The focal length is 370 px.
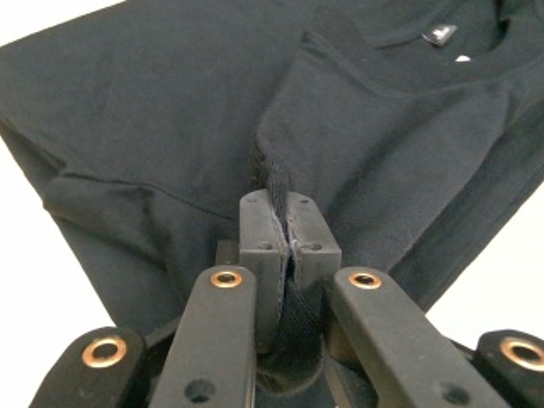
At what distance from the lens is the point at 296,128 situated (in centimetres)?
21.0

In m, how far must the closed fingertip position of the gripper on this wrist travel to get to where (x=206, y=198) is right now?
0.089

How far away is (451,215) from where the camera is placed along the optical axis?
0.212 meters

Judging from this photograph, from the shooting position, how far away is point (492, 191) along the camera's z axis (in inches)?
8.83

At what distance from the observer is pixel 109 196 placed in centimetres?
18.1

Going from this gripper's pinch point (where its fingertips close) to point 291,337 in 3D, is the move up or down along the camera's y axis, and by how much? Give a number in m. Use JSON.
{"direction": "down", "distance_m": 0.024}

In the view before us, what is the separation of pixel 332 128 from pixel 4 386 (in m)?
0.201

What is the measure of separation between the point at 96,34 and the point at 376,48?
187mm

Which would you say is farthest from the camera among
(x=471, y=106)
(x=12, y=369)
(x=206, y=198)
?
(x=471, y=106)

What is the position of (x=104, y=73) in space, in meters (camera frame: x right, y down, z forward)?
(-0.104, -0.081, 0.221)

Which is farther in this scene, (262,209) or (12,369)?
(12,369)

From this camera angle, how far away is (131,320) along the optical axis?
0.164 meters

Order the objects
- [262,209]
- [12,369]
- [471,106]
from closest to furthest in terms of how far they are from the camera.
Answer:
[262,209], [12,369], [471,106]

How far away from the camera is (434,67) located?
25.3 centimetres

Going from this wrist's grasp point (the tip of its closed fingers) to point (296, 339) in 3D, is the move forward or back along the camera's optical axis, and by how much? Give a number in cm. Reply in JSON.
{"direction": "back", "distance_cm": 2.7}

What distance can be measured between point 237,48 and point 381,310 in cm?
21.7

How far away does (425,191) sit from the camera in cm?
19.5

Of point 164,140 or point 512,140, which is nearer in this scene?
point 164,140

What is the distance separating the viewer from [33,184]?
0.188 m

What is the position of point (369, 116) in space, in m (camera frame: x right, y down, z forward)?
(0.057, -0.052, 0.223)

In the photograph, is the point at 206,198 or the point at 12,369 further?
the point at 206,198

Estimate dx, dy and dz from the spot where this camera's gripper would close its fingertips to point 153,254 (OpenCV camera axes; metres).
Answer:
(-0.058, 0.017, 0.062)

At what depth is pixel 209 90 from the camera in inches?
8.91

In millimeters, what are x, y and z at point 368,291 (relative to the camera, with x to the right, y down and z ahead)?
(19, 17, 74)

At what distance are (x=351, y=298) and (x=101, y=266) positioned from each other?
0.466ft
